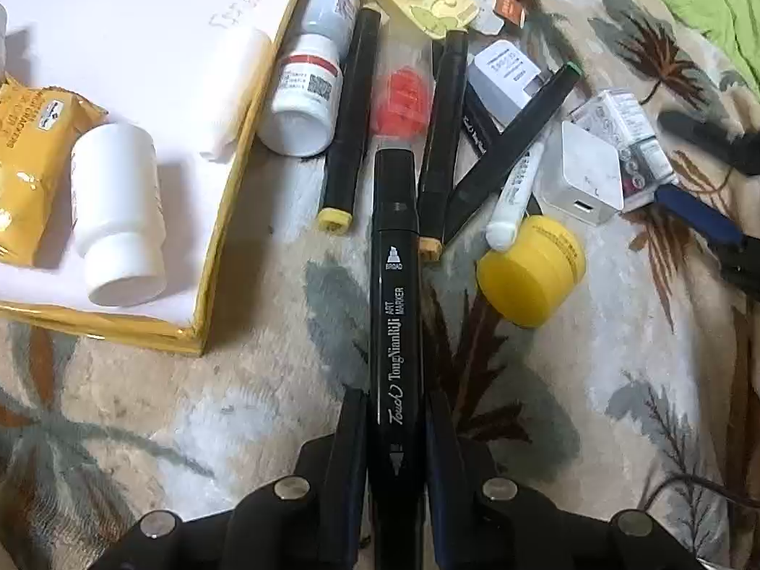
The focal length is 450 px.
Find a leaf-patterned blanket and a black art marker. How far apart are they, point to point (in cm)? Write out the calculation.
Leaf-patterned blanket: pixel (182, 412), depth ~ 13.9 cm
Black art marker: pixel (395, 303), depth ~ 11.9 cm
Difference across the image ~ 8.5 cm
Depth difference = 13.9 - 11.9 = 2.0 cm
Distance = sqrt(difference across the image**2 + depth difference**2) = sqrt(8.5**2 + 2.0**2) = 8.7 cm
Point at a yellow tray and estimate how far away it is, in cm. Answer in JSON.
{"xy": [227, 201], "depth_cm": 13.3}
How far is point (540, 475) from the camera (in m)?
0.18
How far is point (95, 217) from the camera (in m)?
0.12
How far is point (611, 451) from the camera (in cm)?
19.4
